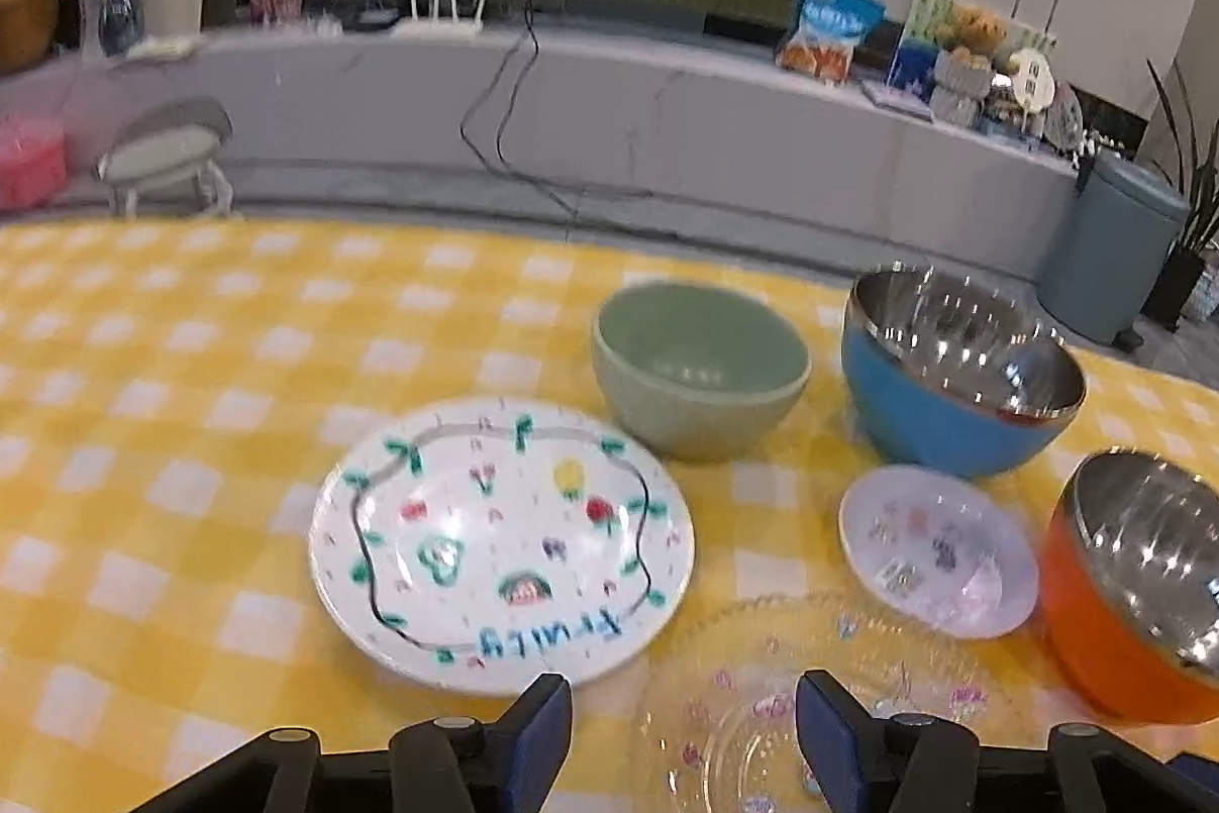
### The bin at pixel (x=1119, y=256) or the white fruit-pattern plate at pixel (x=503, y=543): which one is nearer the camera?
The white fruit-pattern plate is in front.

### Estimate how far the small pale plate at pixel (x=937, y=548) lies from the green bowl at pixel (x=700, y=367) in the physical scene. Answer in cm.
Looks like 14 centimeters.

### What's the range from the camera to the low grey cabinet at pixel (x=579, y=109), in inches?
Close to 55 inches.

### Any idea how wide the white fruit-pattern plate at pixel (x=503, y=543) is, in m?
Close to 0.15 meters.

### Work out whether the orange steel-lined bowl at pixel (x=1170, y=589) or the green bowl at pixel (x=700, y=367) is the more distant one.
That's the green bowl.

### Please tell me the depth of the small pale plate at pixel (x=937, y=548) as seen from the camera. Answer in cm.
It's roughly 33 centimeters from the lens.

